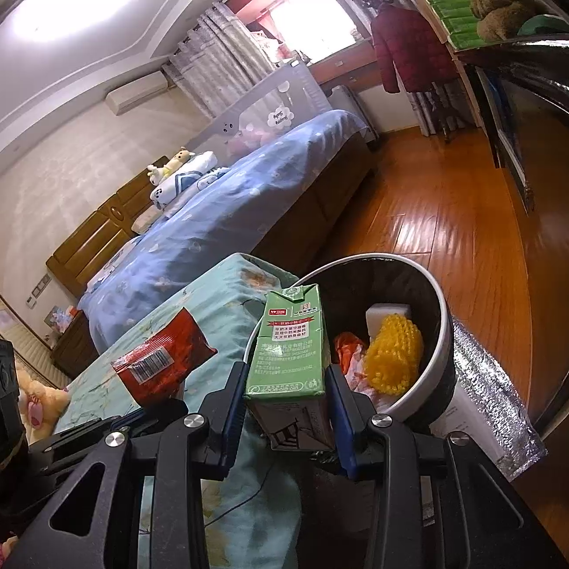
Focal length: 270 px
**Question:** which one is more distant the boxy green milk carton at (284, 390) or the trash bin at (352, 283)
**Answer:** the trash bin

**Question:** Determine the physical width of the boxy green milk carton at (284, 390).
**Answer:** 0.032 meters

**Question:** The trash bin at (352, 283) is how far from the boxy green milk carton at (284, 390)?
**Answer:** 0.228 meters

